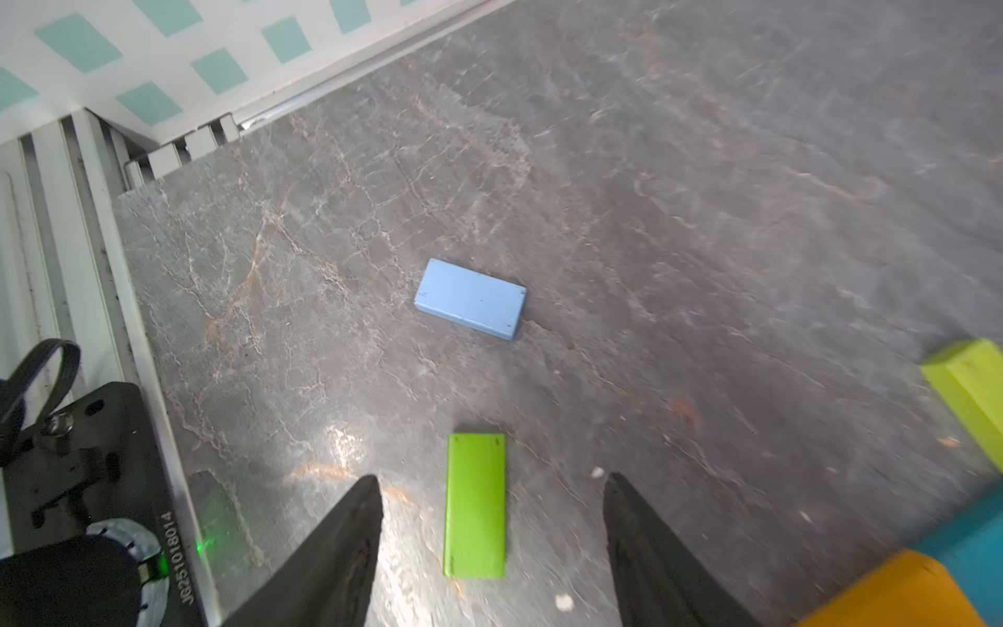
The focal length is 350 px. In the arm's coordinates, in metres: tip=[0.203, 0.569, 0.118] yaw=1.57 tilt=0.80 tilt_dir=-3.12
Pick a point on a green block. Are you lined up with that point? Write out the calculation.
Green block: at (475, 475)
Where the gripper would land if lowered straight down: (498, 472)
Offset right in the picture ≈ -0.012 m
Offset up in the picture ≈ -0.002 m
Picture right, in the arm's axes = (cos(yaw), sin(yaw)) = (cos(1.57), sin(1.57)) = (0.001, 1.000)
Picture up, in the arm's axes = (-sin(yaw), cos(yaw)) = (-1.000, 0.001)
Move = offset right × picture right + offset up × picture up = -0.012 × (0.001, 1.000) + (-0.002) × (-1.000, 0.001) = (0.002, -0.012) m
Target = tip + move = (0.203, 0.569) + (0.002, -0.012) = (0.205, 0.557) m
Distance to move = √(0.002² + (-0.012)²) = 0.012 m
Lined up (within 0.02 m)? 0.012 < 0.02, so yes
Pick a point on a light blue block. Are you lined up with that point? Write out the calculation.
Light blue block: at (461, 294)
Where the gripper would land if lowered straight down: (498, 472)
Offset right in the picture ≈ -0.022 m
Offset up in the picture ≈ 0.088 m
Picture right, in the arm's axes = (cos(yaw), sin(yaw)) = (cos(1.57), sin(1.57)) = (0.001, 1.000)
Picture up, in the arm's axes = (-sin(yaw), cos(yaw)) = (-1.000, 0.001)
Move = offset right × picture right + offset up × picture up = -0.022 × (0.001, 1.000) + 0.088 × (-1.000, 0.001) = (-0.088, -0.022) m
Target = tip + move = (0.203, 0.569) + (-0.088, -0.022) = (0.115, 0.547) m
Distance to move = √((-0.088)² + (-0.022)²) = 0.091 m
Lined up (within 0.02 m)? 0.091 ≥ 0.02, so no
